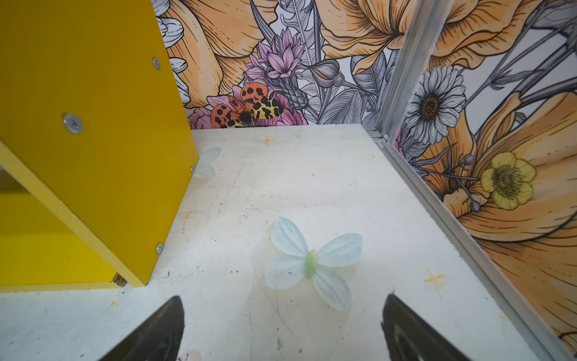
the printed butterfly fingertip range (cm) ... 12.6
